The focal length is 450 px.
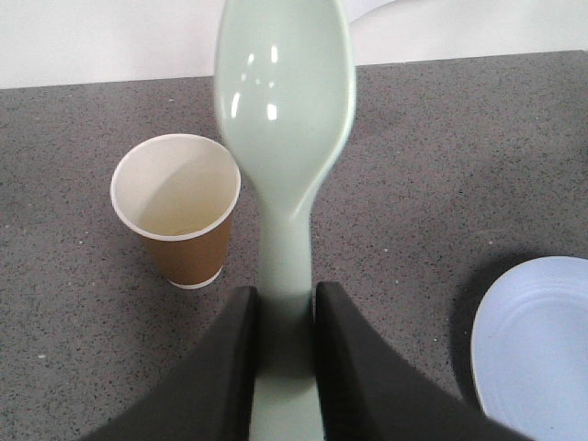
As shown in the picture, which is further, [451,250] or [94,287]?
[451,250]

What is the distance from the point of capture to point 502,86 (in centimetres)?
58.9

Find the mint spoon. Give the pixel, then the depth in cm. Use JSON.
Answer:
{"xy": [286, 110], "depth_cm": 12.5}

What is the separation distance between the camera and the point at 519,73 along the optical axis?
1.989 ft

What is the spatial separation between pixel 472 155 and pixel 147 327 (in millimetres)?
390

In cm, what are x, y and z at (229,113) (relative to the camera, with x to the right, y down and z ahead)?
(-1.5, -2.4, 12.6)

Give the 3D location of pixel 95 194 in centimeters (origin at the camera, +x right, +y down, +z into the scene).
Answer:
(-18.4, -0.5, 44.5)

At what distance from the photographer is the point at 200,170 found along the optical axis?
350 millimetres

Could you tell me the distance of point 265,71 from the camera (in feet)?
0.411

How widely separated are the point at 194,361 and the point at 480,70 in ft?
2.034

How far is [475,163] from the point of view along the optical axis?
517 mm

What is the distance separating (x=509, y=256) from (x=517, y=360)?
4.19 inches

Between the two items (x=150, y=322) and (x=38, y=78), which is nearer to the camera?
(x=150, y=322)

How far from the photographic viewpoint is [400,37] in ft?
1.784

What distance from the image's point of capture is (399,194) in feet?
1.585

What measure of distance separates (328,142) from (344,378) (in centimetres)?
6.5

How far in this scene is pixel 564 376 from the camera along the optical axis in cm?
38.7

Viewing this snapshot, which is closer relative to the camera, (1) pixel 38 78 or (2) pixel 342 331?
(2) pixel 342 331
